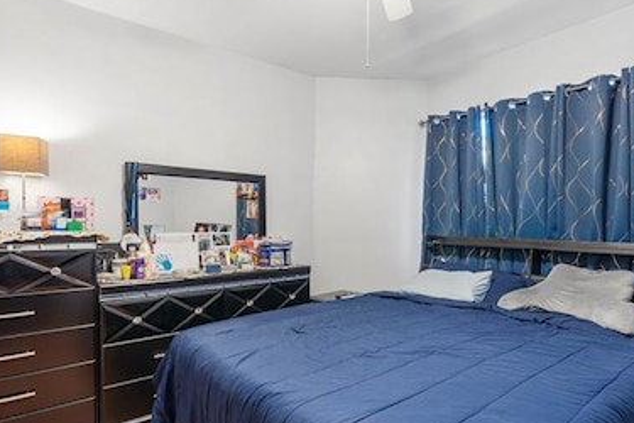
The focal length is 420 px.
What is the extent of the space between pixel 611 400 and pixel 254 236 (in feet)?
9.55

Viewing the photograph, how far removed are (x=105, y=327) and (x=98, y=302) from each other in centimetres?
15

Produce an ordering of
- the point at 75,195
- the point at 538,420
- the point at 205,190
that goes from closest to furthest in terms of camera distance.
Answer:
1. the point at 538,420
2. the point at 75,195
3. the point at 205,190

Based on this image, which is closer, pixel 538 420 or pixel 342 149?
pixel 538 420

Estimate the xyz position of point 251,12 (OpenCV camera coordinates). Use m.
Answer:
(-0.41, -1.31, 2.90)

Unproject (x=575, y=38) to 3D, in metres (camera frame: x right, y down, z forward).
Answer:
(1.80, -1.19, 2.76)

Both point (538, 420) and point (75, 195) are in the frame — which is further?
point (75, 195)

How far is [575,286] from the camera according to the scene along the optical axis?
7.46 ft

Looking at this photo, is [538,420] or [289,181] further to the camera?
[289,181]

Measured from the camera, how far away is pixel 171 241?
3.16 m

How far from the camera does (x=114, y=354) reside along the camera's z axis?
2585 mm

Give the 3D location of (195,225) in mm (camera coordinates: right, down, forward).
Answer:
(-934, 123, 3452)

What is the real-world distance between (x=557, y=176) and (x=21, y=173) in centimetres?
336

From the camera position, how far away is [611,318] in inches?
76.0

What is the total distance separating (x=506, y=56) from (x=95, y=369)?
3.57 meters

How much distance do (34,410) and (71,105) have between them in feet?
6.08

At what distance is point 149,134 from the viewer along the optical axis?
3285mm

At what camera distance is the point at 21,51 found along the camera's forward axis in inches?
112

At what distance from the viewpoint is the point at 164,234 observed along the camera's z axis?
3.20 metres

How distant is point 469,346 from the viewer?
180cm

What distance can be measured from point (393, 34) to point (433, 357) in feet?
7.73

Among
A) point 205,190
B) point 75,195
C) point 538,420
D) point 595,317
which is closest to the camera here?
point 538,420

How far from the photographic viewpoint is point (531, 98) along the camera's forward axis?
2930 millimetres
